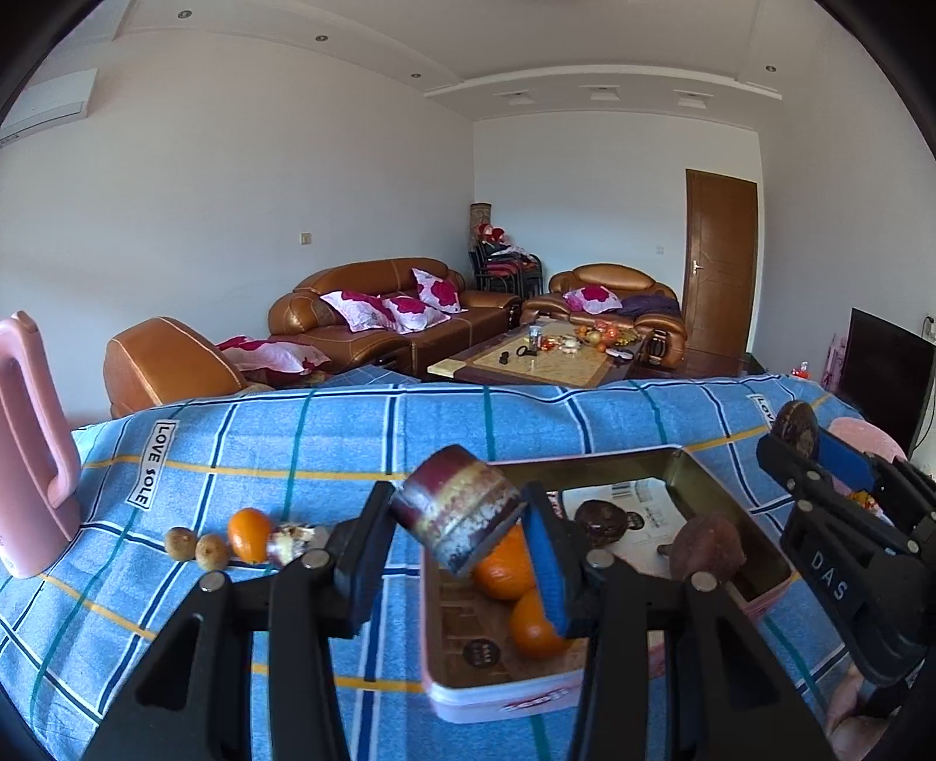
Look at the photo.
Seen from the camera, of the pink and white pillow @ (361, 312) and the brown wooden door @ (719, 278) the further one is the brown wooden door.
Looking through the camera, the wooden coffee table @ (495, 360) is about 1605 millimeters away.
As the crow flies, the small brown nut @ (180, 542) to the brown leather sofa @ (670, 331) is 3262 millimeters.
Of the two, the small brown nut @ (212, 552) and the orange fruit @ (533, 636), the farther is the small brown nut.
